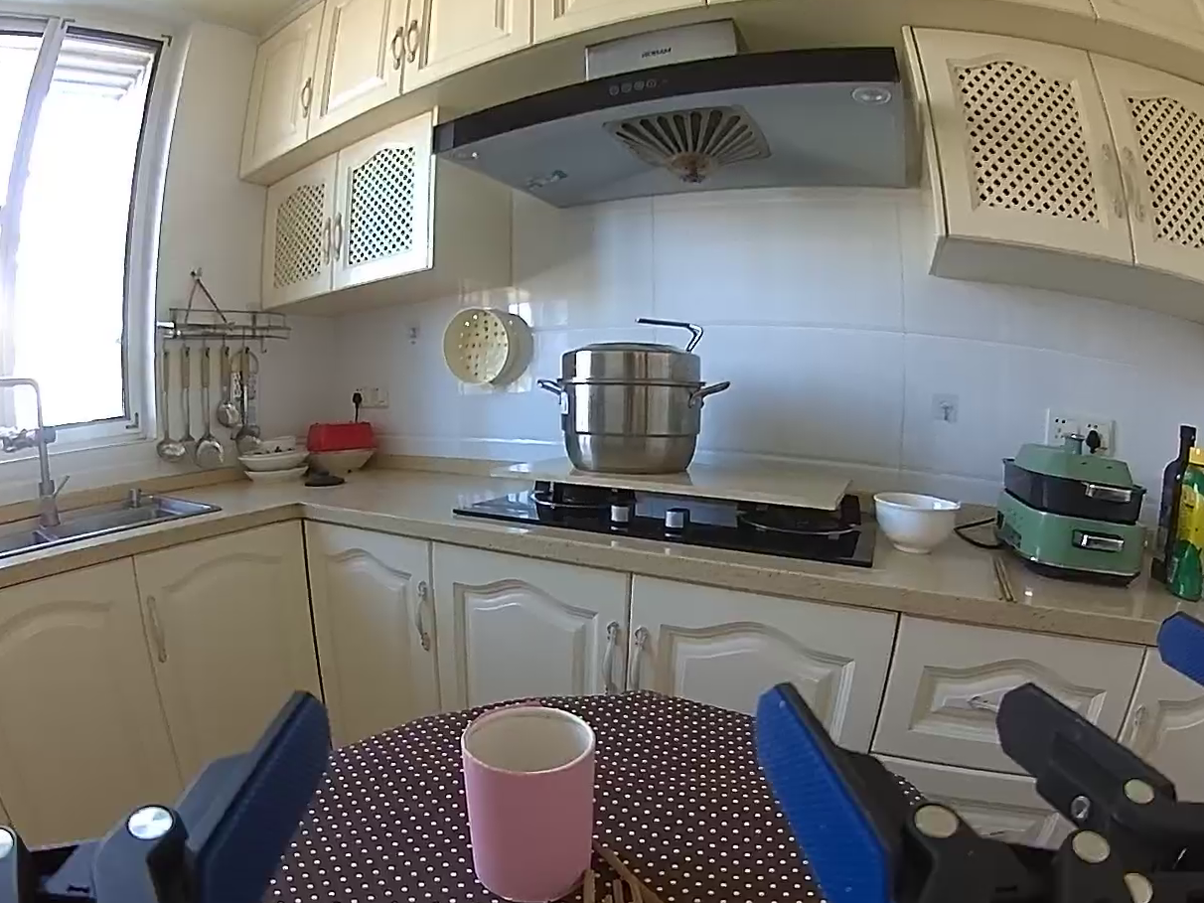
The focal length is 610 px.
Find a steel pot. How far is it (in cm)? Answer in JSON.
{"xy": [631, 398], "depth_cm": 109.4}
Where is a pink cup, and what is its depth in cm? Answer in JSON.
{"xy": [526, 842], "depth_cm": 33.1}
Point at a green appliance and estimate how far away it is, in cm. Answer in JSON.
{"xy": [1067, 507], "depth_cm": 64.9}
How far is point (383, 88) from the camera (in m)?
1.18
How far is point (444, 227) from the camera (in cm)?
134.6
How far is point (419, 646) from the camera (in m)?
1.21
